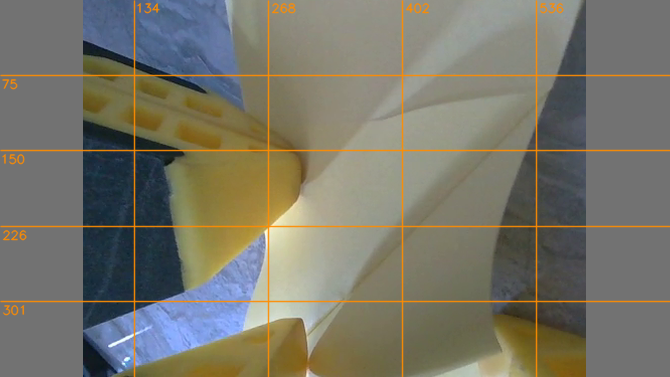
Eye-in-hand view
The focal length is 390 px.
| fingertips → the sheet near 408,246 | 0.021 m |
